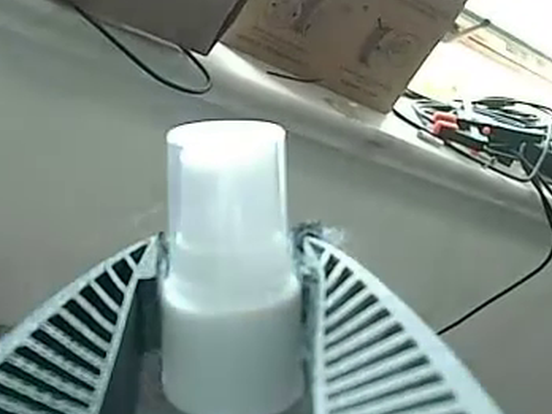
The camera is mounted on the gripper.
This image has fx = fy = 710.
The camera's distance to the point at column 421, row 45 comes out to 60.6 cm.
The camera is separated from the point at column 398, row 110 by 68.3 cm.
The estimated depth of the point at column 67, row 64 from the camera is 45.9 cm.
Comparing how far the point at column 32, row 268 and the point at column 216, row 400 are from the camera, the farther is the point at column 32, row 268.
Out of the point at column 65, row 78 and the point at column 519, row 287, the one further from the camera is the point at column 519, row 287.
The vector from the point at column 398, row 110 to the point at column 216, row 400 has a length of 58.7 cm.
